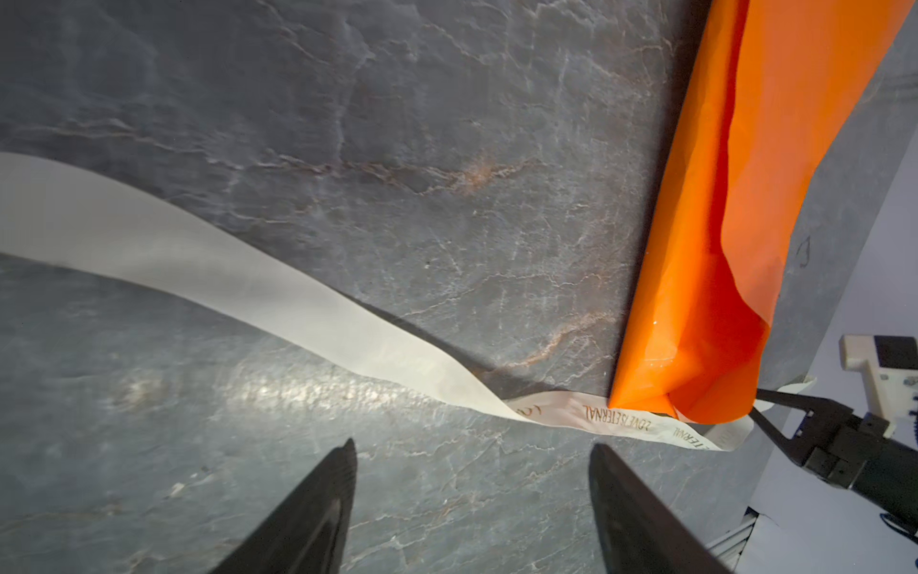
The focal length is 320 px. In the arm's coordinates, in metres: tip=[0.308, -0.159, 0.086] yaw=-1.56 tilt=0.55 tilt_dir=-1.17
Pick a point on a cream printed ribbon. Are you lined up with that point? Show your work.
Cream printed ribbon: pixel (249, 287)
Spot straight below the gripper: (387, 359)
Offset right in the picture ≈ -0.050 m
Offset up in the picture ≈ 0.040 m
Picture right, in the arm's axes = (cos(yaw), sin(yaw)) = (cos(-1.56), sin(-1.56)) = (0.011, -1.000)
Picture up, in the arm's axes = (-sin(yaw), cos(yaw)) = (1.000, 0.011)
Move = offset right · picture right + offset up · picture up = -0.050 · (0.011, -1.000) + 0.040 · (1.000, 0.011) = (0.039, 0.050) m
Goal = tip + move = (0.308, -0.159) + (0.039, 0.050) = (0.347, -0.109) m
Distance to move = √(0.039² + 0.050²) = 0.063 m
Lined up (within 0.02 m)? 0.063 ≥ 0.02, so no
